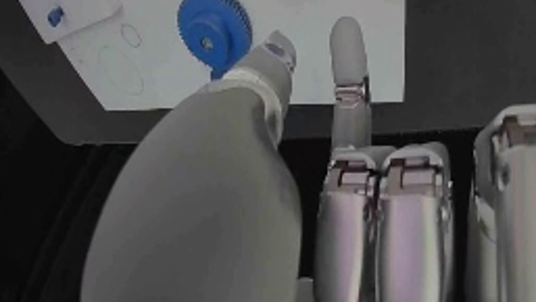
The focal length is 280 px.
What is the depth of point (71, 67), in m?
0.279
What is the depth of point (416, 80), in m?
0.213
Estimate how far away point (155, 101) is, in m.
0.283
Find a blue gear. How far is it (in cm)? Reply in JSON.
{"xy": [215, 21], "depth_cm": 18.5}
